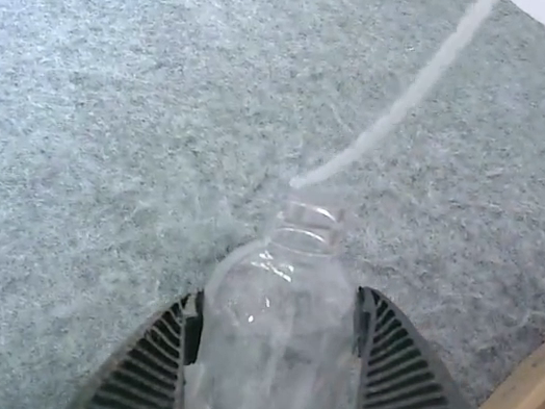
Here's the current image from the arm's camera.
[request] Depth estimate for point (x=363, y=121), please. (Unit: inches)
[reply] Depth: 12.0 in.
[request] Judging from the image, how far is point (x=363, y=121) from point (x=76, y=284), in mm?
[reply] Approximately 194 mm.
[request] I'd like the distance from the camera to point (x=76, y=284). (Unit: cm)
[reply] The camera is 22.7 cm from point (x=76, y=284).
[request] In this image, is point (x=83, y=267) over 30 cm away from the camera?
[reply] No.
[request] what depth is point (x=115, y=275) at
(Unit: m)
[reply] Close to 0.231 m.
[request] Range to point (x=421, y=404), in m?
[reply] Looks like 0.087 m.
